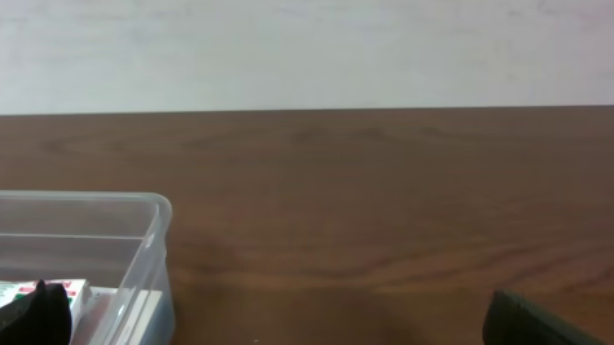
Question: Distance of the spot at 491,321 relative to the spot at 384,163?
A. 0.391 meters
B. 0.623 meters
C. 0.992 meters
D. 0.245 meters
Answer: A. 0.391 meters

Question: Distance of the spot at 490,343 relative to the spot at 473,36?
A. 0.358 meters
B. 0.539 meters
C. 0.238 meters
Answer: B. 0.539 meters

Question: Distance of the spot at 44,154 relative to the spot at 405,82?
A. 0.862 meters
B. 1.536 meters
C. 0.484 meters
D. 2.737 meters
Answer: C. 0.484 meters

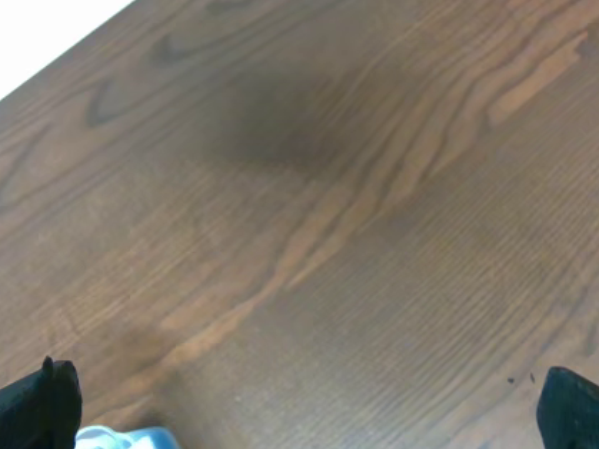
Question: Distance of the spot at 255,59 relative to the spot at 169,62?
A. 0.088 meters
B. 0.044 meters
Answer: A. 0.088 meters

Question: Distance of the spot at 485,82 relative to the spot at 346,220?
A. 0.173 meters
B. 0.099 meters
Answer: A. 0.173 meters

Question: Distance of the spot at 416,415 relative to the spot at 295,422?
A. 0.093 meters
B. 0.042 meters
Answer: A. 0.093 meters

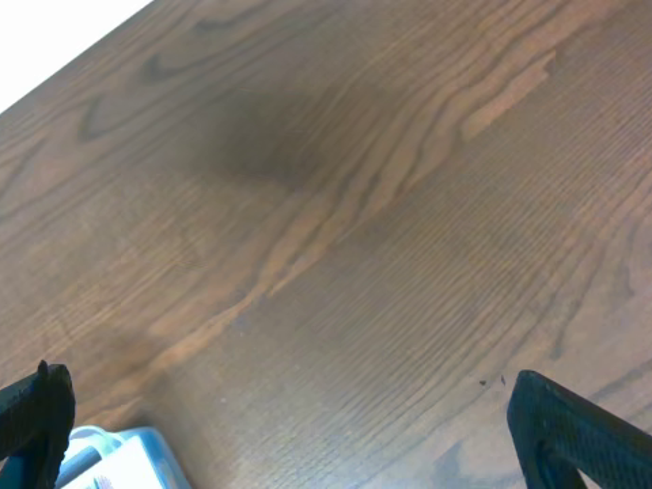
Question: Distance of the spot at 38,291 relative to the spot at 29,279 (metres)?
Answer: 0.017 meters

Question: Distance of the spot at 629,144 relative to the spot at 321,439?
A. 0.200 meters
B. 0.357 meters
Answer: B. 0.357 meters

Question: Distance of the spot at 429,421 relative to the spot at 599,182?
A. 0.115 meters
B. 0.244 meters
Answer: B. 0.244 meters

